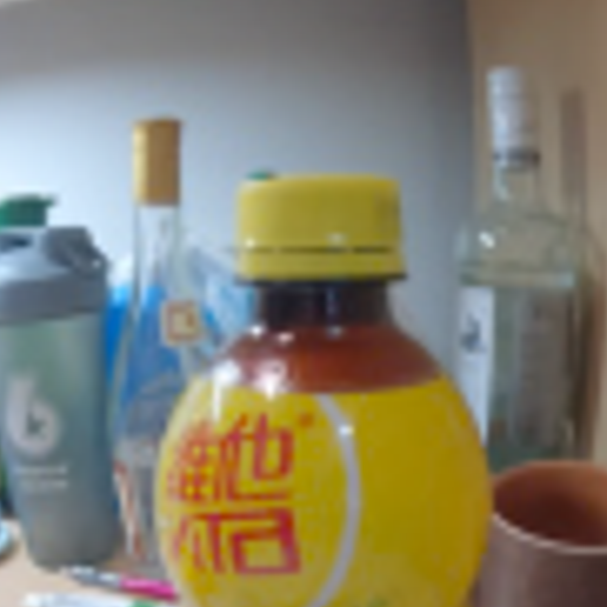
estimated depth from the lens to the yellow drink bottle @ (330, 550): 78 mm.
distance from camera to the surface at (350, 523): 78 mm.
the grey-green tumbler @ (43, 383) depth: 321 mm.
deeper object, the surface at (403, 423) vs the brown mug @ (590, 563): The brown mug @ (590, 563).
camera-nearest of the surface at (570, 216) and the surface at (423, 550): The surface at (423, 550).
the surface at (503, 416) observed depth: 319 mm.
